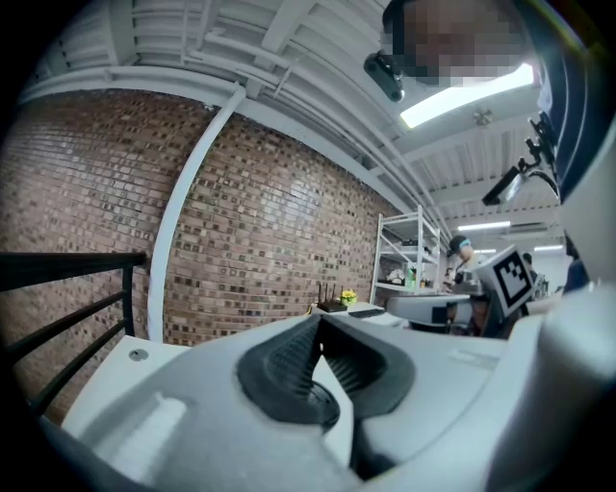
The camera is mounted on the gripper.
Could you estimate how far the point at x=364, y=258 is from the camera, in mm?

1720 millimetres

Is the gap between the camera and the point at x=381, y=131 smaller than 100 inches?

yes

